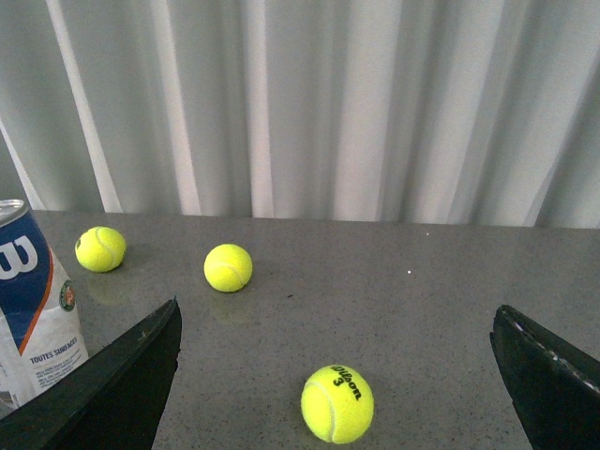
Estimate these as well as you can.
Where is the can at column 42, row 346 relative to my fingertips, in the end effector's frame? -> 8.2 in left / 6.0 in down / 4.9 in forward.
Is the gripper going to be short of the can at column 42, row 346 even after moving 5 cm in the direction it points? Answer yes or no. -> Yes.
